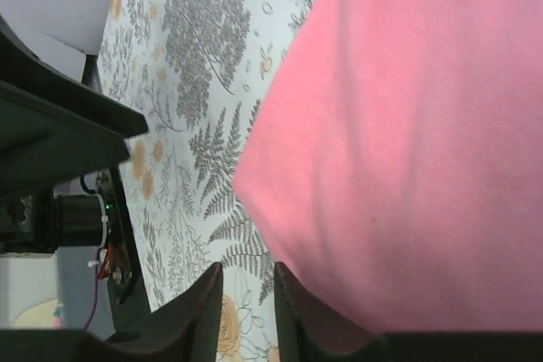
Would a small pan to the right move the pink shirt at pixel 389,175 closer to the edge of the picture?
no

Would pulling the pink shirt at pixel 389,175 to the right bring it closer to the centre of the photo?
no

